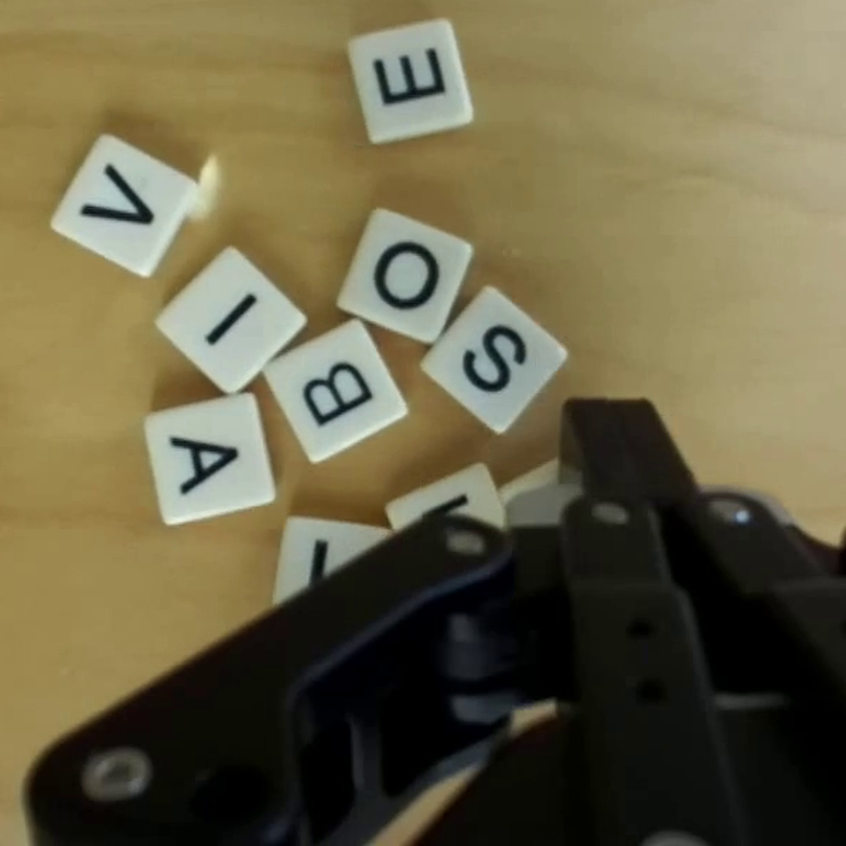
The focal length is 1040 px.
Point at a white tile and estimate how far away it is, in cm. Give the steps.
Pixel: (405, 58)
Edge pixels: (398, 27), (422, 134)
Apparent size = √((422 - 398)² + (134 - 27)²) = 110 px
Physical size ≈ 1.9 cm
Depth = focal length · physical size / apparent size = 1040 · 1.9 / 110 = 18.0 cm
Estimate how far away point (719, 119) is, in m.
0.187
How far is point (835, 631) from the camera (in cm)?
9.7
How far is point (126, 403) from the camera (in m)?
0.175
